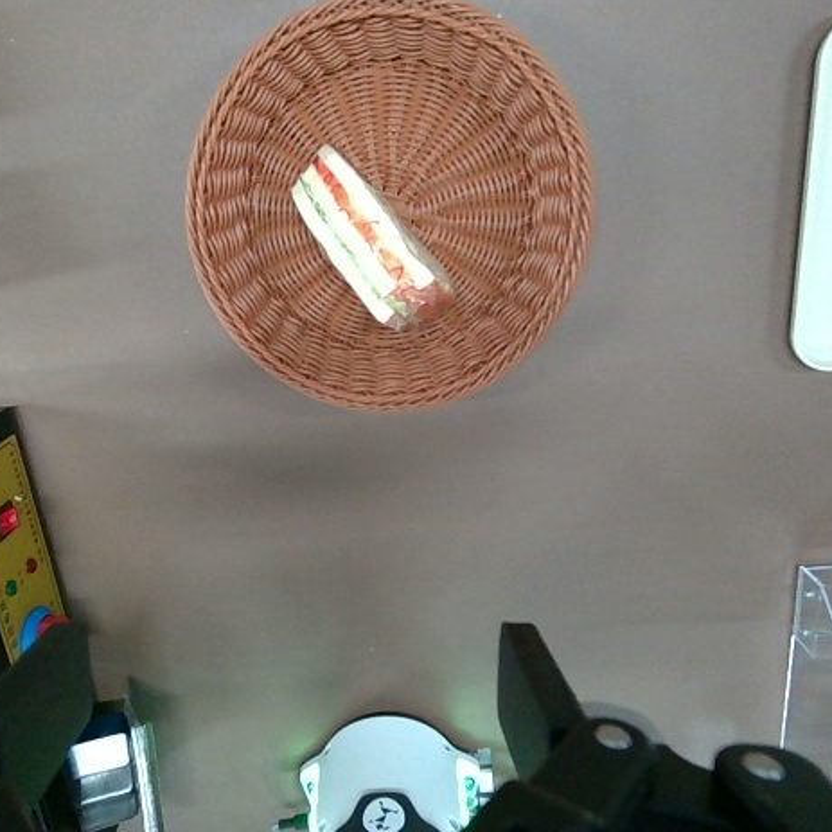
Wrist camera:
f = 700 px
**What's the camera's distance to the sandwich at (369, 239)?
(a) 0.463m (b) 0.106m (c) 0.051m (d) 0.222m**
(a) 0.463m

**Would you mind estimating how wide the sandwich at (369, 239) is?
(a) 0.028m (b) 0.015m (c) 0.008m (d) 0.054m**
(d) 0.054m

